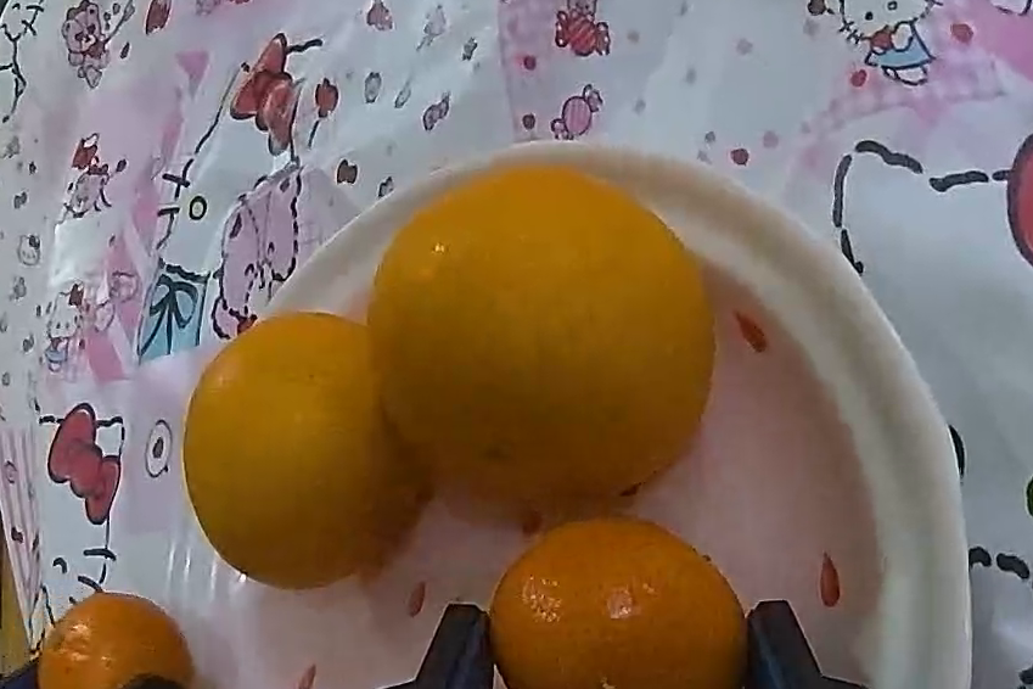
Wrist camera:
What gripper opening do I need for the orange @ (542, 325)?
5.9 cm.
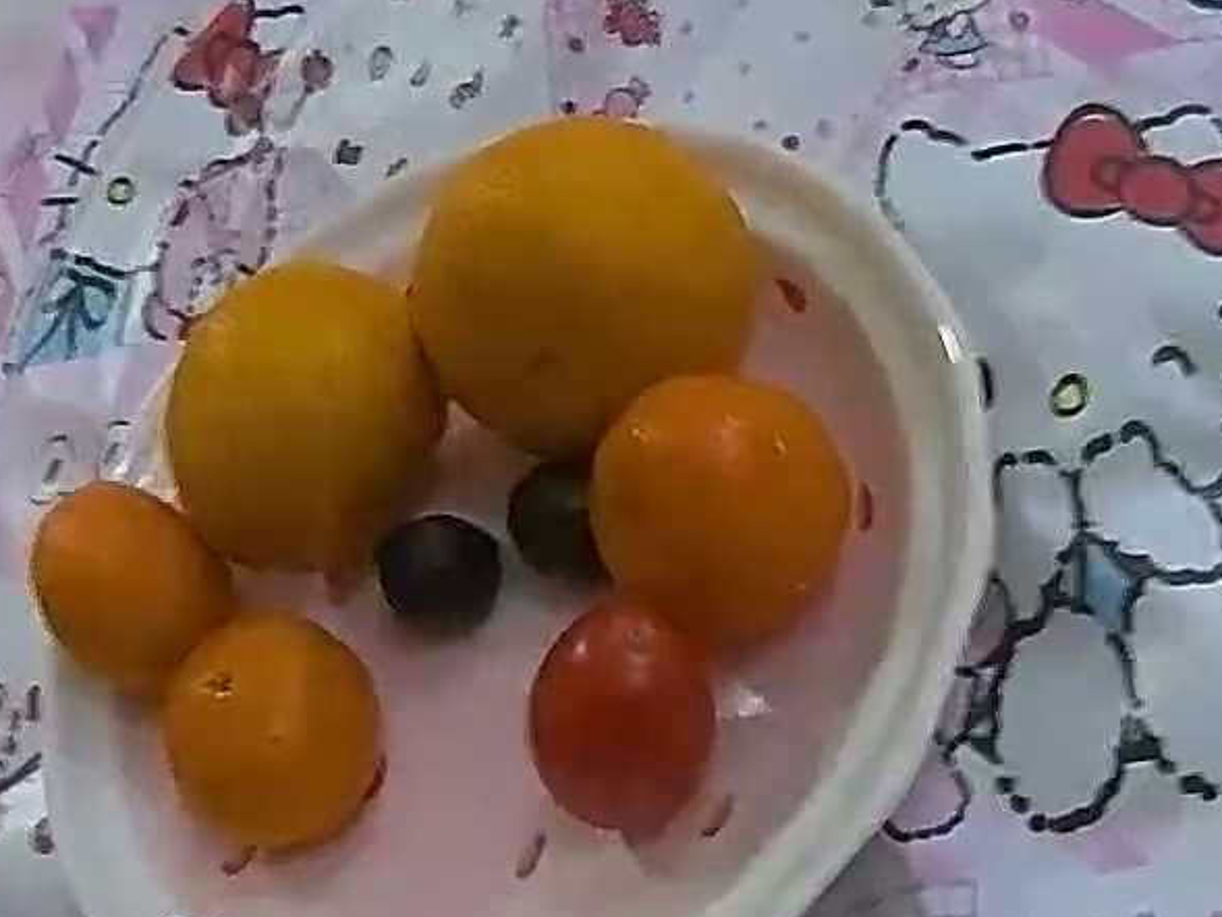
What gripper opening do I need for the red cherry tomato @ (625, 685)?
3.1 cm.
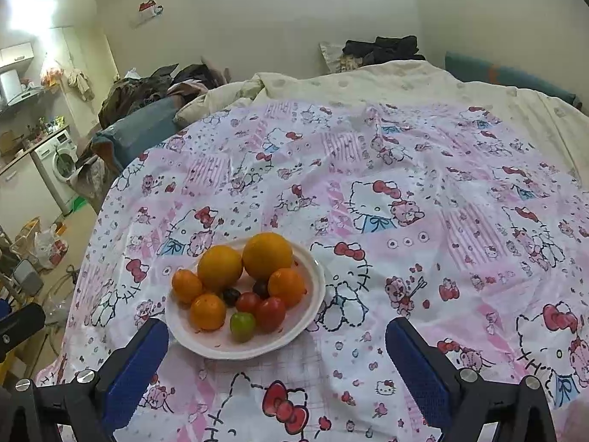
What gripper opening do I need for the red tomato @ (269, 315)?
3.9 cm.
